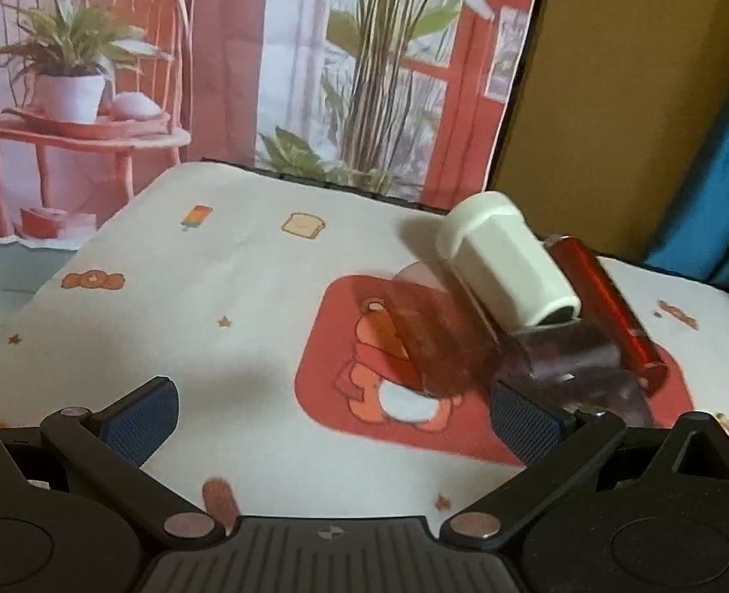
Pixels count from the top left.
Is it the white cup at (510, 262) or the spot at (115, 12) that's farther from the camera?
the spot at (115, 12)
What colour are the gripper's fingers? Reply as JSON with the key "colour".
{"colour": "black"}
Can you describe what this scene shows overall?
A two-fingered gripper is open over a pale surface printed with small cartoon pictures. A pale cylindrical object, a shiny tube and some see-through items are grouped on the right. Behind them are a printed picture of plants and furniture, a brown panel and some blue material.
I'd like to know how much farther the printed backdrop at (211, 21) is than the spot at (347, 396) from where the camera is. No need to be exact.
24 centimetres
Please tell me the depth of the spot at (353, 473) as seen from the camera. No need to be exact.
31 centimetres
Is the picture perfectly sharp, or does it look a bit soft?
It looks a bit soft, with some blurred detail.
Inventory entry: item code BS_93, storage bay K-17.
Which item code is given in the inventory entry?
The item code given is BS_93.
